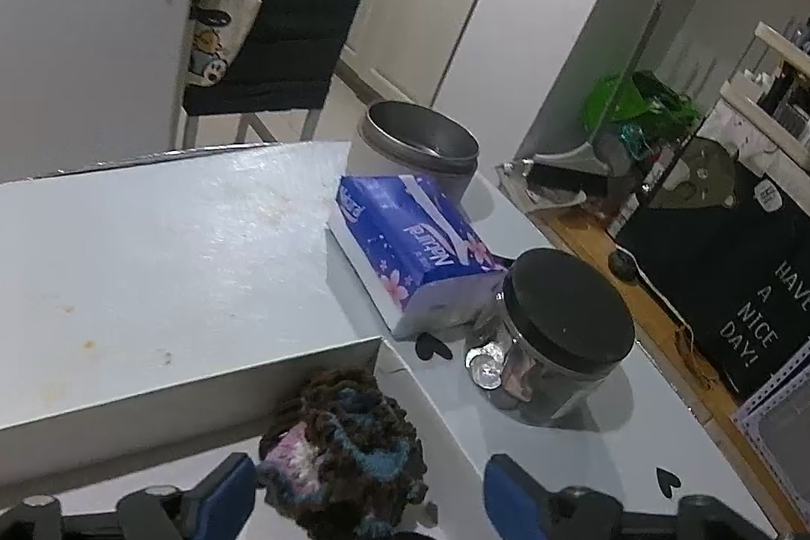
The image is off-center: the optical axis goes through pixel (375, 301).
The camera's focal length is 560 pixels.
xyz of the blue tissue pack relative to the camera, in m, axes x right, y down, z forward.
(0.027, -0.061, 0.367)
